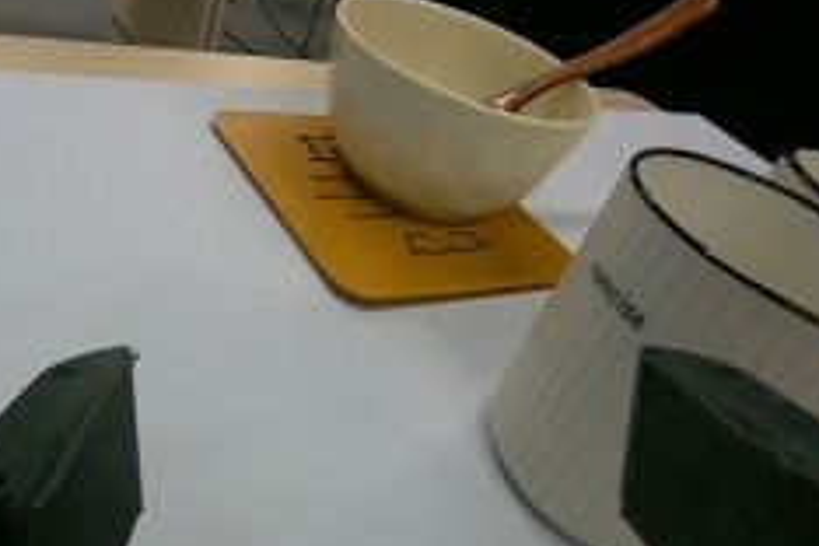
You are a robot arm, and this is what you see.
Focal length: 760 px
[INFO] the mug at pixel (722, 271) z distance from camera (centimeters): 16.8
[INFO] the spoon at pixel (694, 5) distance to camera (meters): 0.346
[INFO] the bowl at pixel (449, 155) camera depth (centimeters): 29.5
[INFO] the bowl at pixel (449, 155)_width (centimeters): 9.9
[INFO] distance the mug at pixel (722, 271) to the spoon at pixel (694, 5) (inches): 9.5
